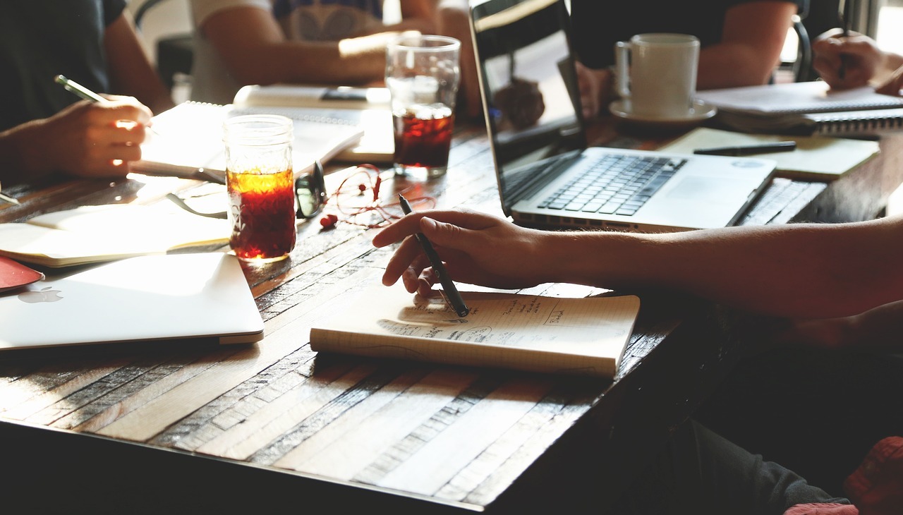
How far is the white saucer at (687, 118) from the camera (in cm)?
162.4
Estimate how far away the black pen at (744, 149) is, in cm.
144.5
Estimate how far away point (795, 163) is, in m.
1.451
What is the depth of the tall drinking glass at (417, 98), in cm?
138.1
